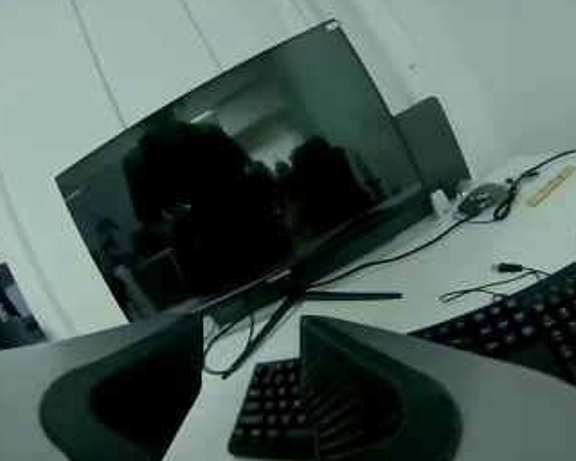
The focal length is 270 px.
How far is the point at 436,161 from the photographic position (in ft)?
1.924

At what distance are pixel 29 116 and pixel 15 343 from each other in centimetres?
69.0

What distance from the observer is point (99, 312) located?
69.4cm

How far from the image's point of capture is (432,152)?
0.581 metres

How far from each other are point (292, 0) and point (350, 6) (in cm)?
18.8

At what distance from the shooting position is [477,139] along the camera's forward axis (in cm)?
66.8

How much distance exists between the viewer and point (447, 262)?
456 mm

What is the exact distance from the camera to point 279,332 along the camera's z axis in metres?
0.522

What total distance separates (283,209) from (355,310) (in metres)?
0.215

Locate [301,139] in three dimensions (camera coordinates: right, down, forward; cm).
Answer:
(2.5, -15.3, 44.4)

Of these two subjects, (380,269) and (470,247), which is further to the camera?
(380,269)

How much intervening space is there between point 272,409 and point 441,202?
0.546m

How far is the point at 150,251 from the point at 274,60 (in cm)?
41.0

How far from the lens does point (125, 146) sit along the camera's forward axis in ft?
1.373

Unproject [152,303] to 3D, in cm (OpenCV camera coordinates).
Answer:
(-25.6, 14.7, 48.4)

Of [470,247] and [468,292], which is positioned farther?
[470,247]

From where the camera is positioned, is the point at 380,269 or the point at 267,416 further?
the point at 380,269

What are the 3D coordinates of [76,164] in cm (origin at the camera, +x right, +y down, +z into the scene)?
(-40.1, -11.4, 41.5)

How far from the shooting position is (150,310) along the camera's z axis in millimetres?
488

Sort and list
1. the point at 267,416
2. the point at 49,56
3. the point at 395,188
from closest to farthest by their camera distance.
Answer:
1. the point at 267,416
2. the point at 395,188
3. the point at 49,56

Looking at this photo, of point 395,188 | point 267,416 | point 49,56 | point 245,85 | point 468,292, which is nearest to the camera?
point 267,416

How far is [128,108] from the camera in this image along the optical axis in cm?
60.4

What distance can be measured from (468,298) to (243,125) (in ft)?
1.429
